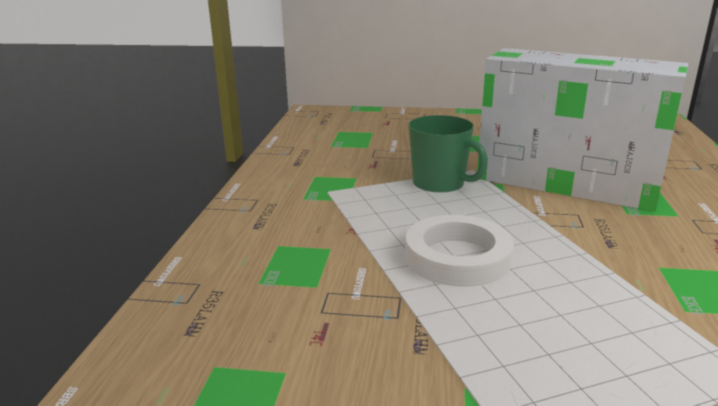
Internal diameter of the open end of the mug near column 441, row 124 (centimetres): 8.4
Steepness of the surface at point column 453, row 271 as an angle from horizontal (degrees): 90
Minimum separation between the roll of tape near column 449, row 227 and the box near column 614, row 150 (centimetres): 16.0
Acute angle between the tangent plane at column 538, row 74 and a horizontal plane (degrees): 90
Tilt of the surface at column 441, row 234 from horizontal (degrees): 90
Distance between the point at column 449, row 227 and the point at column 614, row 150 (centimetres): 23.9
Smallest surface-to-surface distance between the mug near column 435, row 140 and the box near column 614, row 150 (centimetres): 1.2
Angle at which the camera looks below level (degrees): 25
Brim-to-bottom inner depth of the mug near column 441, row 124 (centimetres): 7.6
